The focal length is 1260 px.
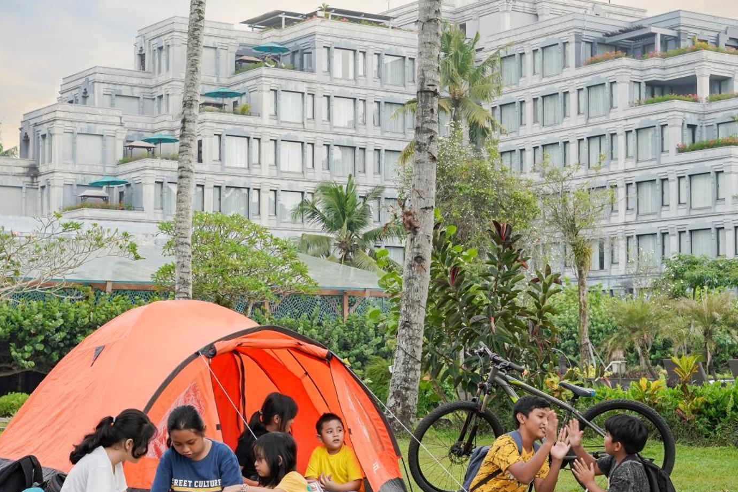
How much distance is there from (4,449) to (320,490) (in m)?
3.42

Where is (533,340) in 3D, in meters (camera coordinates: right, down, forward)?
(2.16, 1.24, 16.50)

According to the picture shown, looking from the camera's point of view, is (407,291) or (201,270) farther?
(201,270)

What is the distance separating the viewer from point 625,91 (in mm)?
59629

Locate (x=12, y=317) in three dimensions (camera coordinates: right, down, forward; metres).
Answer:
(-8.44, 1.69, 29.52)

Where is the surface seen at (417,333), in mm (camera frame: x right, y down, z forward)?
(583, 1065, 15224)

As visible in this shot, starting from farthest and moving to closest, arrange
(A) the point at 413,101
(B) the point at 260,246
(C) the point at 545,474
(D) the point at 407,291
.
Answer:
(A) the point at 413,101 → (B) the point at 260,246 → (D) the point at 407,291 → (C) the point at 545,474

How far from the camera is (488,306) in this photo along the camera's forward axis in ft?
54.2

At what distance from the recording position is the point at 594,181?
5977 centimetres

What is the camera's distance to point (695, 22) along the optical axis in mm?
64034

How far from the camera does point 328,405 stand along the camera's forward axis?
36.7ft

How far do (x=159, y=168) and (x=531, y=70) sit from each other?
19753 mm

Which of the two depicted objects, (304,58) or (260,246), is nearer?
(260,246)

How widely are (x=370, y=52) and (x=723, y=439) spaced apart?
51.1m

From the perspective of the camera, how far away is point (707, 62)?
58.4 meters

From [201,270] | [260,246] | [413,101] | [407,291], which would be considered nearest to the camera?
[407,291]

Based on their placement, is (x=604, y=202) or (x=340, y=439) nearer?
(x=340, y=439)

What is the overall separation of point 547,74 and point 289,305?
32535 millimetres

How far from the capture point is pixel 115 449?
7.69m

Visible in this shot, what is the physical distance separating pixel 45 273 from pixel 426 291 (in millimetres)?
17116

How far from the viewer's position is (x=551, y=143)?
206 ft

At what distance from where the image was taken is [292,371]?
11.5 m

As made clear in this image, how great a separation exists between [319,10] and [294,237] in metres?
13.4
